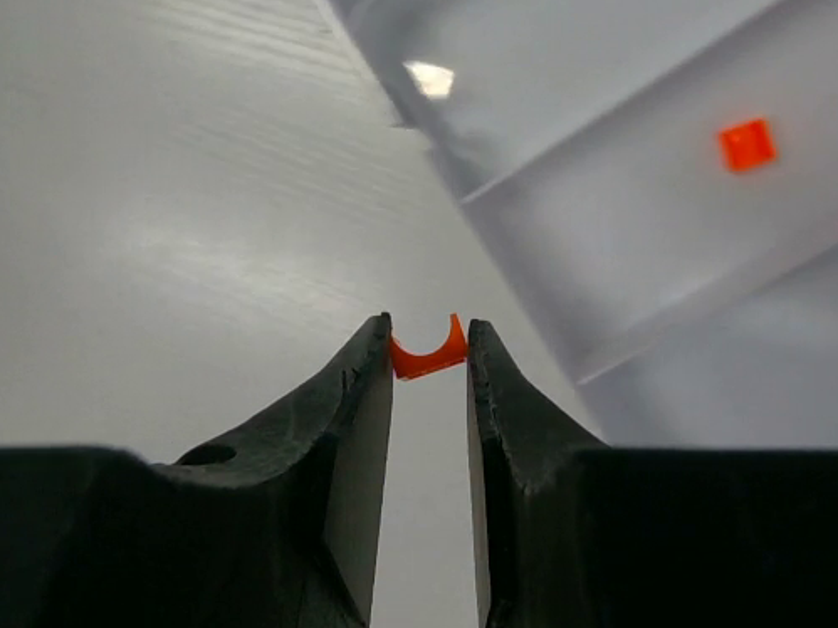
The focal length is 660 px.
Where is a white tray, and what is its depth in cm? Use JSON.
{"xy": [605, 29], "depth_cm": 25.3}
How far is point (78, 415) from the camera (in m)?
0.335
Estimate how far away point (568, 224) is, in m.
0.267
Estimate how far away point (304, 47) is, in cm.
28.1
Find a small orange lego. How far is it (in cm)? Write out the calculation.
Position in the image: (748, 146)
Edges: (724, 154), (772, 138)
Apparent size = √((772 - 724)² + (154 - 138)²) = 51 px
Real size ≈ 1.7 cm
Distance = focal length · real size / apparent size = 660 · 1.7 / 51 = 22.0 cm
